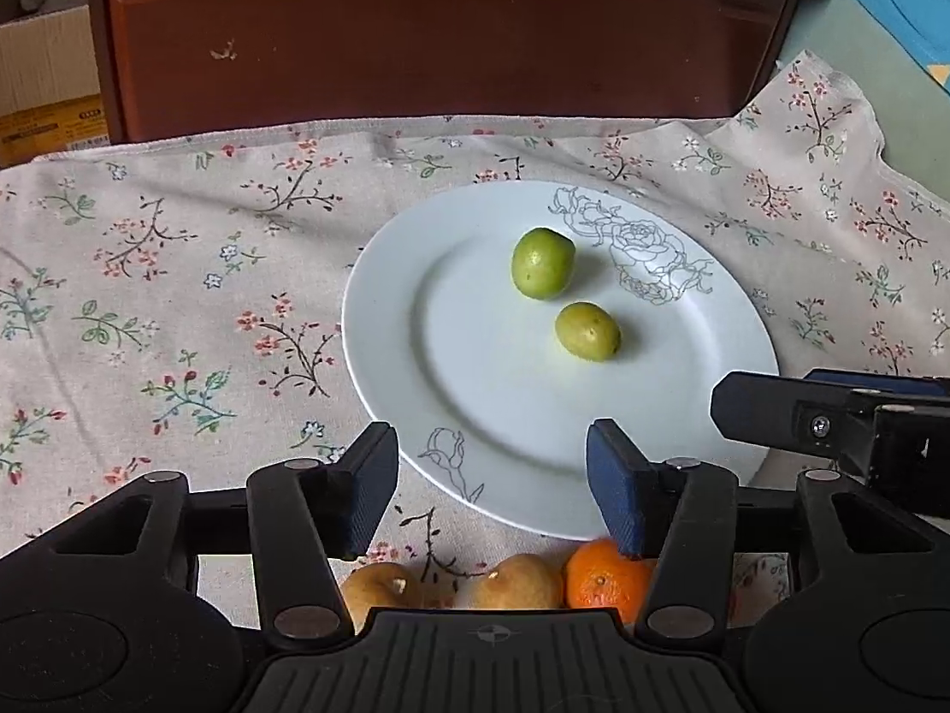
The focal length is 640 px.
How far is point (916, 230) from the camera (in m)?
0.338
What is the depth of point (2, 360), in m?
0.223
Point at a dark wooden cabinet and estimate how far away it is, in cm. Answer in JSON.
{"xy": [442, 25], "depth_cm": 33.5}
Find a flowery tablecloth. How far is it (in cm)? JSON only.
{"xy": [92, 291], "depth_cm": 26.2}
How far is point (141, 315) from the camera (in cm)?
26.0
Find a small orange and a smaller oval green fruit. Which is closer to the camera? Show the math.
Small orange: pixel (602, 578), depth ≈ 19.1 cm
Smaller oval green fruit: pixel (587, 331), depth ≈ 27.3 cm
Comparison: 19.1 < 27.3
Closer: small orange
